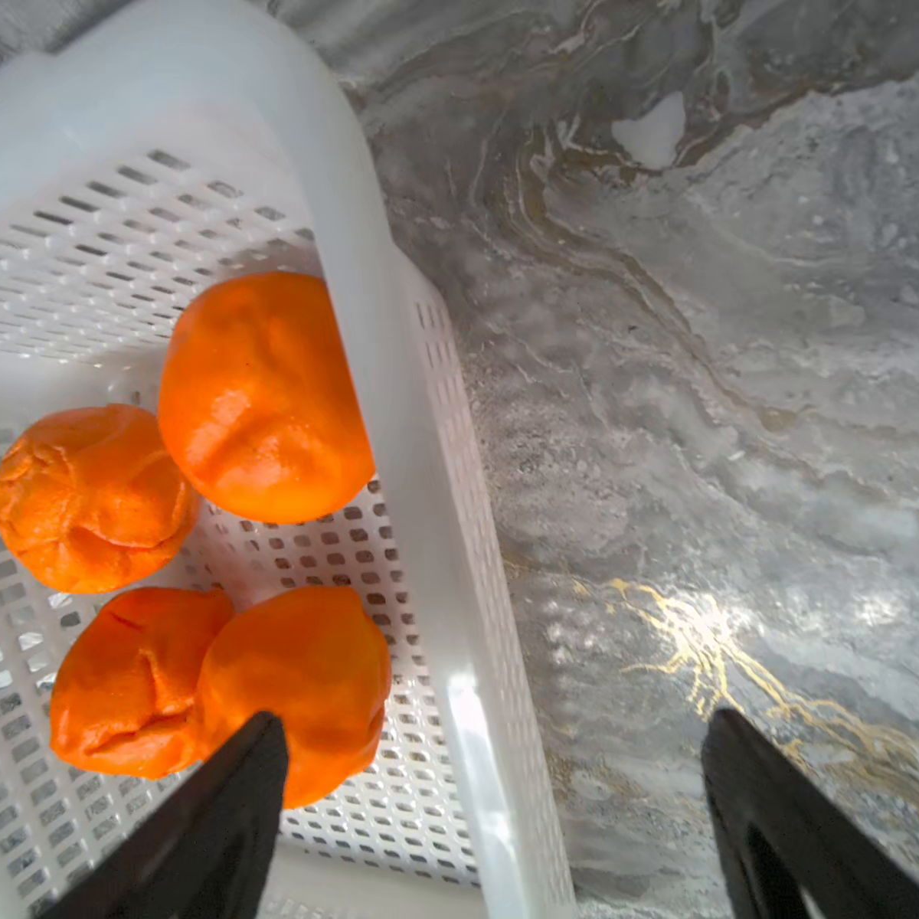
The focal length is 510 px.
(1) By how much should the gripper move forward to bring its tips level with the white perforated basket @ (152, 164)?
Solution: 0.059 meters
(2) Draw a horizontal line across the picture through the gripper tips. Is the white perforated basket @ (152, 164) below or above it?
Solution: above
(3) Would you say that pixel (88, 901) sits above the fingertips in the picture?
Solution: no
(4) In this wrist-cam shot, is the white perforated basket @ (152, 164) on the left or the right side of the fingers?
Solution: left
